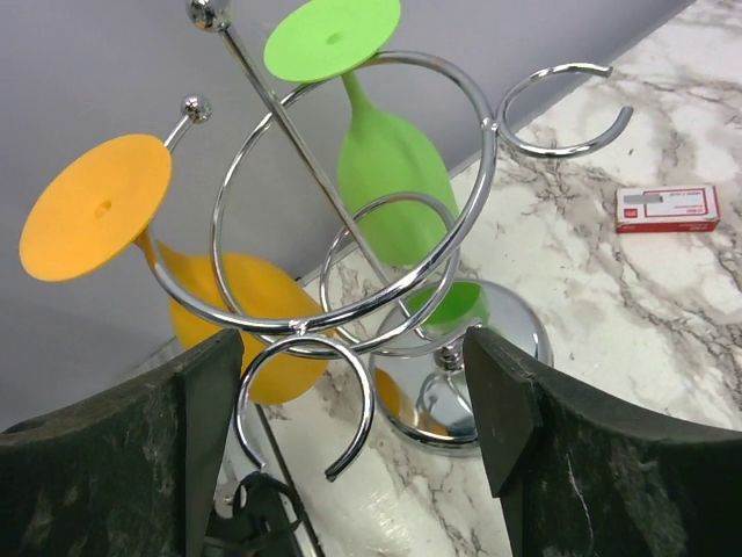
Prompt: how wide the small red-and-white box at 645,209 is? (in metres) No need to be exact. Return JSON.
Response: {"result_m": 0.04}

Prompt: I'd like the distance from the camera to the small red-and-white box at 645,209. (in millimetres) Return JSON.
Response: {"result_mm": 369}

